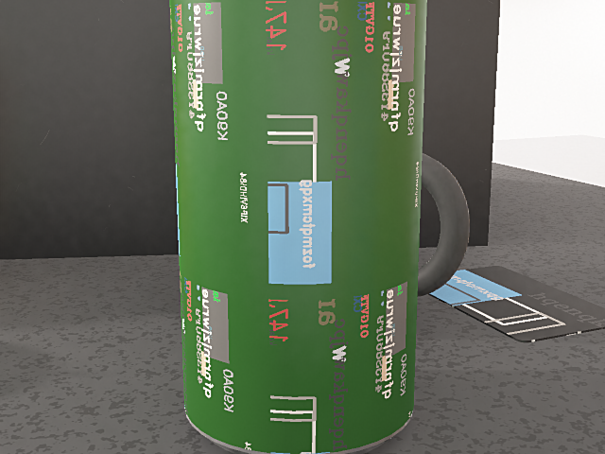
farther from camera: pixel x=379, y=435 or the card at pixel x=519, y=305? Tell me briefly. The card at pixel x=519, y=305, it's more distant.
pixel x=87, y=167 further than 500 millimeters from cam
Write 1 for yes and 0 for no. 0
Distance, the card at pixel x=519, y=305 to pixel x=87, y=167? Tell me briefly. My estimate is 213 millimeters.
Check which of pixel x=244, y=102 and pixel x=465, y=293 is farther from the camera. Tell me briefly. Pixel x=465, y=293 is deeper.
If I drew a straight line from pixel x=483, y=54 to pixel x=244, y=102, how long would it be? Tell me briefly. Roughly 249 millimeters.
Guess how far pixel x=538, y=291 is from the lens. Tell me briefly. The camera is 349 millimeters from pixel x=538, y=291.
